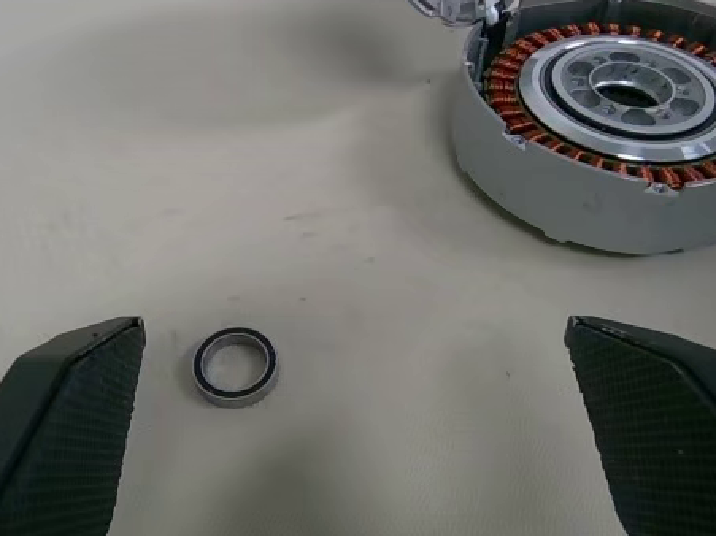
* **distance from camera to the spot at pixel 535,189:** 0.165 m.
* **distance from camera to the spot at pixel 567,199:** 0.161 m.
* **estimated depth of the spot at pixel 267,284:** 0.160 m.
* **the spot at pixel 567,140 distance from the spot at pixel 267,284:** 0.084 m.
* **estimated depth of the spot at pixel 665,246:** 0.164 m.
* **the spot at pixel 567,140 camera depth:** 0.164 m.
